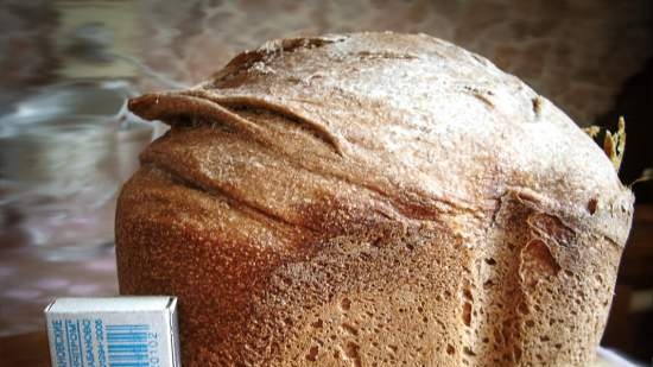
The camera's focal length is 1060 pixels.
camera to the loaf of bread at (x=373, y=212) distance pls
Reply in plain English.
Depth: 0.353 meters.
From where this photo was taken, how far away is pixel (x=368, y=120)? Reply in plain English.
0.364 meters.
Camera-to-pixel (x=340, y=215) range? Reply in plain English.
It's roughly 0.351 meters from the lens.
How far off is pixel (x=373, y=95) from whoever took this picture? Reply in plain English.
Its depth is about 0.372 meters.
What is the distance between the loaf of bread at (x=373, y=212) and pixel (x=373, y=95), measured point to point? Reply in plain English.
My estimate is 0.045 meters.
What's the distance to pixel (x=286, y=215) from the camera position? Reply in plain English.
0.349 meters or so.
